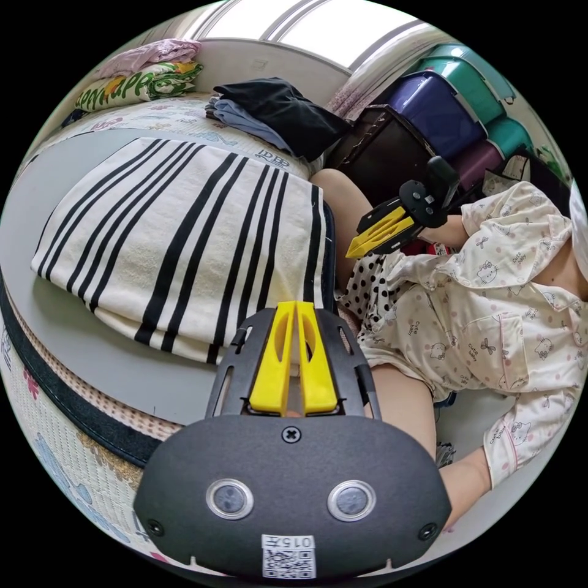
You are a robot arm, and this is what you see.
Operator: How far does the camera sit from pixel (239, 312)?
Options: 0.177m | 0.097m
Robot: 0.177m
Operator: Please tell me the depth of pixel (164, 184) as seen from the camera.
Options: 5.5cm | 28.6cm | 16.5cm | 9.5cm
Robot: 16.5cm
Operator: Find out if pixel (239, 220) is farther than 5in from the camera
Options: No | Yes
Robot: Yes
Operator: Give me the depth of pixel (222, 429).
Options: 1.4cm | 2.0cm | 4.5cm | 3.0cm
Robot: 4.5cm
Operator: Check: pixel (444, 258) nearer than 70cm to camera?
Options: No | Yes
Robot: Yes
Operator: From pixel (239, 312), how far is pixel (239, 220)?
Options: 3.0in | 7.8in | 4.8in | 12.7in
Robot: 4.8in
